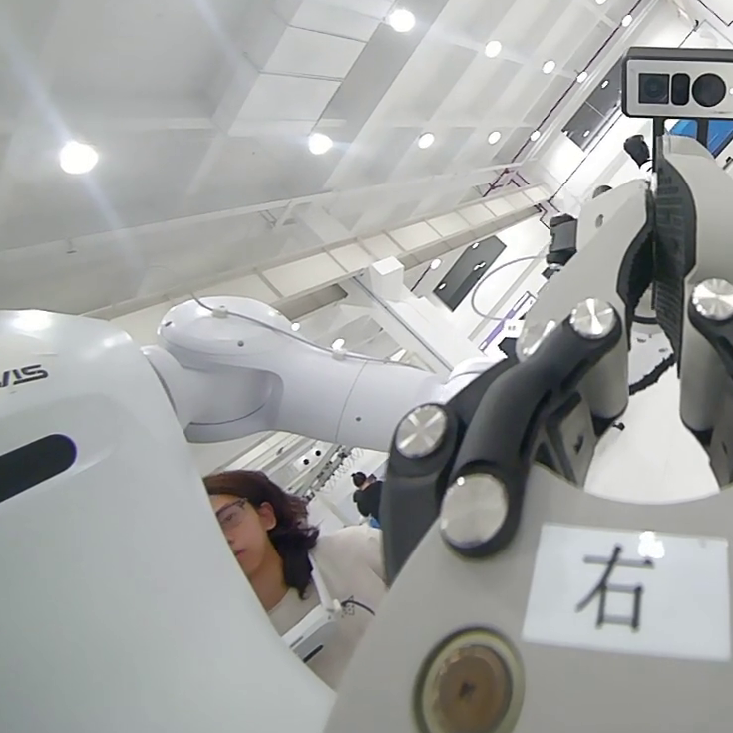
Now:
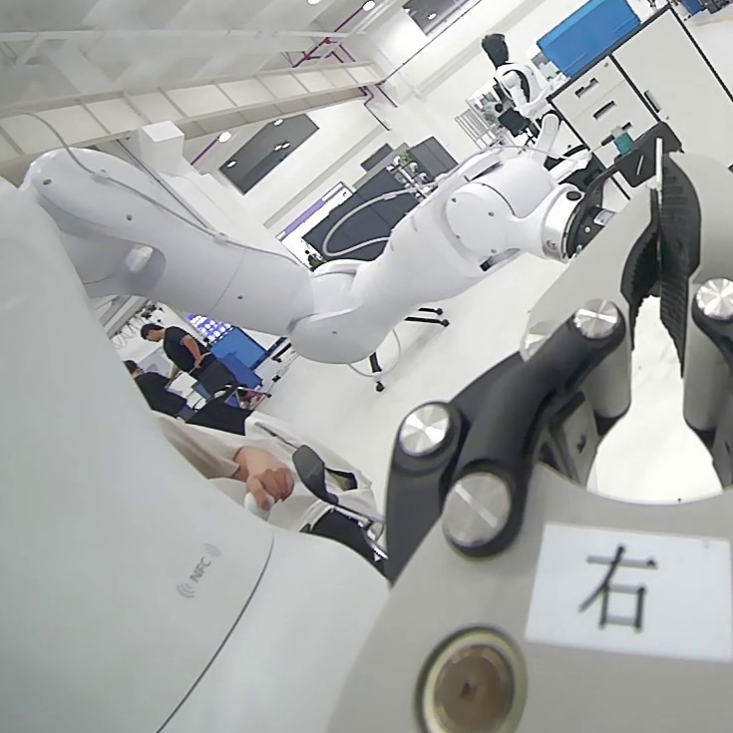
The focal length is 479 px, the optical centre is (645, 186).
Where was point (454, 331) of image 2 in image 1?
[629, 434]
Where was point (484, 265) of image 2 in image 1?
hidden
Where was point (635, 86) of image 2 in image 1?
out of view
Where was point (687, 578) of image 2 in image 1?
on the gripper
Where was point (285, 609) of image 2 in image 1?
out of view
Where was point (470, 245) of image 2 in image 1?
hidden
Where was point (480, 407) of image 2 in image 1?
on the gripper
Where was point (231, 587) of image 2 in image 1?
out of view
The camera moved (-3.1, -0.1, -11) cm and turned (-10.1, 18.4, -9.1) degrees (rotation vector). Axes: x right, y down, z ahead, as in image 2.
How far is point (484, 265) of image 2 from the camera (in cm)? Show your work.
In image 1: hidden, so can't triangulate
Estimated depth ≈ 50.4 cm
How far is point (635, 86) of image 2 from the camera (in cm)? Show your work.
In image 1: out of view, so can't triangulate
Estimated depth ≈ 212.9 cm
